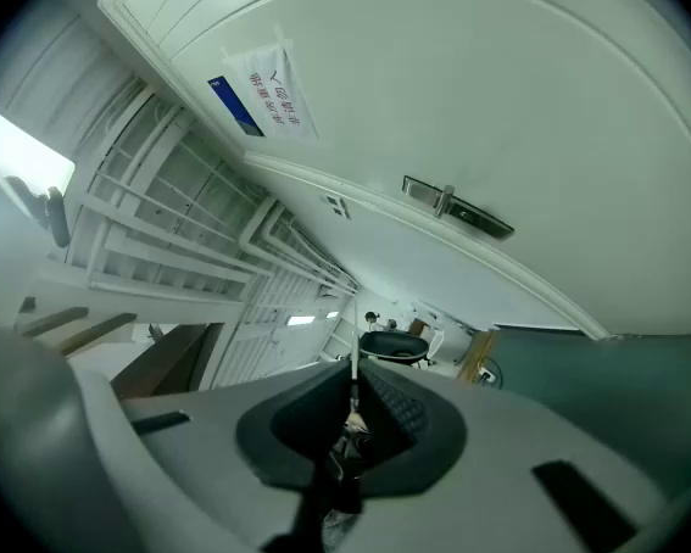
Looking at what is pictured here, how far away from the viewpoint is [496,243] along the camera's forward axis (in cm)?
46.6

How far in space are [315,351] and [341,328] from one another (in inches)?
47.22

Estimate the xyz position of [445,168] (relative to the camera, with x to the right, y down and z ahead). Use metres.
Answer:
(0.228, -0.249, 0.351)

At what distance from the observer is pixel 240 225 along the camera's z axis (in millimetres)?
1630

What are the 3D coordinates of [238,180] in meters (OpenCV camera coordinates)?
(-0.923, -0.807, 1.348)

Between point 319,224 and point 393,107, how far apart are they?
4.282 ft

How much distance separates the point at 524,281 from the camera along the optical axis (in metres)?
0.507

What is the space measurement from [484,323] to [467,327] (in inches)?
30.32

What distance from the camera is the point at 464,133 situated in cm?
24.4

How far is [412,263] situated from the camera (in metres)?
1.172

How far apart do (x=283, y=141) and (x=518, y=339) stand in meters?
1.886

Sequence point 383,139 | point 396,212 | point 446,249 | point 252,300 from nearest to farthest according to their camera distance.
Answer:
1. point 383,139
2. point 396,212
3. point 446,249
4. point 252,300

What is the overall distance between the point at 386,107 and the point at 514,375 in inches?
63.97

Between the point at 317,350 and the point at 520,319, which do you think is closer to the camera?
the point at 520,319

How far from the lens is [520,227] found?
34.7cm

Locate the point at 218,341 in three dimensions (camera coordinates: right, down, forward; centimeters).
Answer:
(-139.2, 71.7, 175.9)

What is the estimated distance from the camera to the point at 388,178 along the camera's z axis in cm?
50.6

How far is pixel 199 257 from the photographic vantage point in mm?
1310

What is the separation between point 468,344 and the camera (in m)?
2.150

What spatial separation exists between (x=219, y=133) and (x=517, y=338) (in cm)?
230.2

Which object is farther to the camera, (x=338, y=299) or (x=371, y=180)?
(x=338, y=299)

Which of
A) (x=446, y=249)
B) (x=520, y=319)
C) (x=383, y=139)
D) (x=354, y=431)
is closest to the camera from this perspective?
(x=383, y=139)

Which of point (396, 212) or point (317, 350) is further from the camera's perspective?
point (317, 350)
